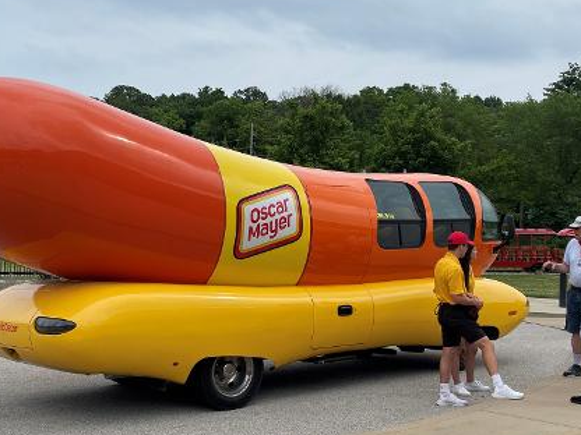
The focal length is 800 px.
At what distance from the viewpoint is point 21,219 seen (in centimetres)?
625

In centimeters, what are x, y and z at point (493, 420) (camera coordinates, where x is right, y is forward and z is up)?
(172, 677, -172)

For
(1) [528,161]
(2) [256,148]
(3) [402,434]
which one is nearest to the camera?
(3) [402,434]

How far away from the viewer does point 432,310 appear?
8.96 m

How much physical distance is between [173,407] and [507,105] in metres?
53.5

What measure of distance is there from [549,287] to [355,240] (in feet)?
60.4

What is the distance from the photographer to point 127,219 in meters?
6.51

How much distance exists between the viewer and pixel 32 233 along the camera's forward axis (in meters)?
6.38

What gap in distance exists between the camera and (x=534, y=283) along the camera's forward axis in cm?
2773

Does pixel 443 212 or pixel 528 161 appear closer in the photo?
pixel 443 212

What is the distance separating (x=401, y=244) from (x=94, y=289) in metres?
3.61

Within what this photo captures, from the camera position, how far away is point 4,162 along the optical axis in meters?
5.98

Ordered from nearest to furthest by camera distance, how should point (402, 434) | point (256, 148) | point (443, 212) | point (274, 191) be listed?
point (402, 434)
point (274, 191)
point (443, 212)
point (256, 148)

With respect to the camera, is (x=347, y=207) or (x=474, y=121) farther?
(x=474, y=121)

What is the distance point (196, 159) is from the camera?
7.03m

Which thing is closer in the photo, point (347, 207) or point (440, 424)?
point (440, 424)

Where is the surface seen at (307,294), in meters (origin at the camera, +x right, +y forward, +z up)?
(0.17, 7.88, -0.77)

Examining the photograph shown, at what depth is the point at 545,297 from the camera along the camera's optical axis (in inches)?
810

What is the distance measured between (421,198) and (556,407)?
2.83 meters

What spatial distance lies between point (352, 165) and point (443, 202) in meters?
28.5

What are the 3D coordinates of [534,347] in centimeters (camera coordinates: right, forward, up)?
(350, 1152, -188)

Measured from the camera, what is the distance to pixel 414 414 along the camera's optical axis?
7.20 meters

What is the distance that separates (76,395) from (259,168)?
2.94 m
